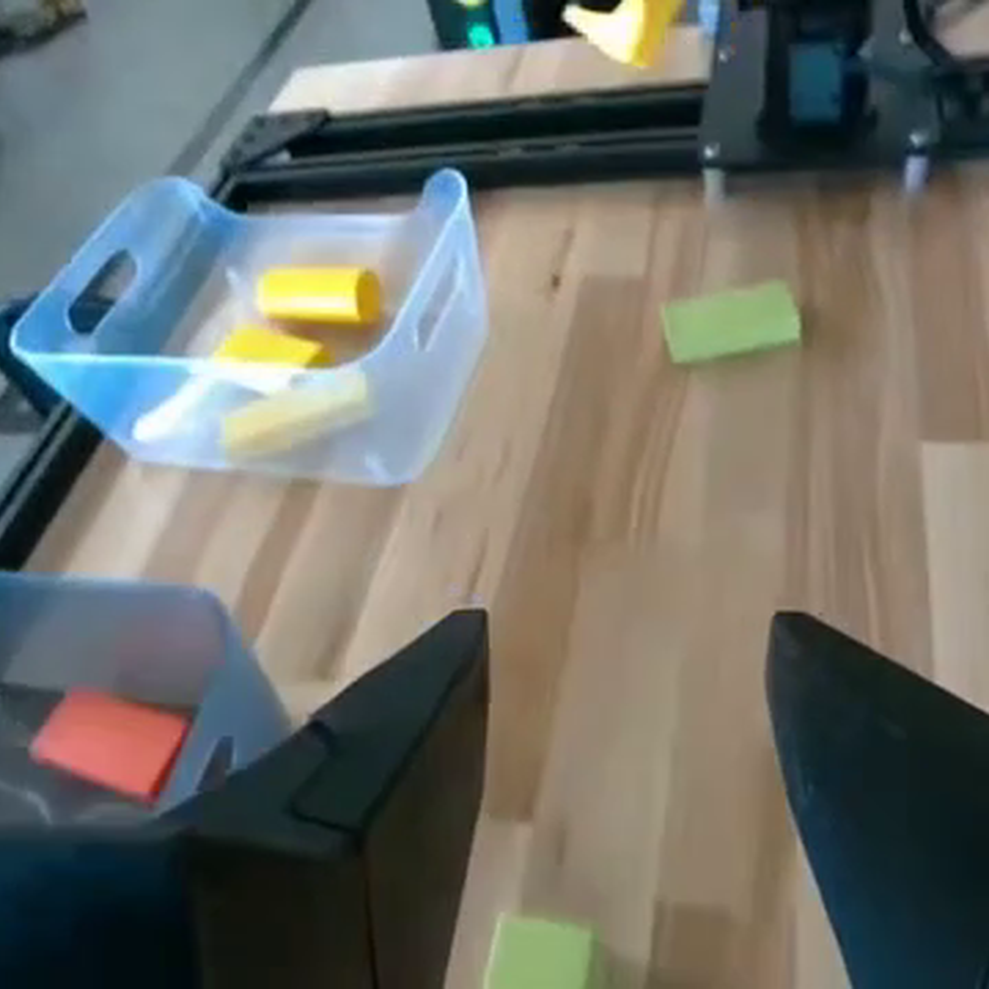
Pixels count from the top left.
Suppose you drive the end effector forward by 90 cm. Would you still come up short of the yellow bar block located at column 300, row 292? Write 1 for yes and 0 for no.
0
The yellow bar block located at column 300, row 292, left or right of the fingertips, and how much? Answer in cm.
Left 15 cm
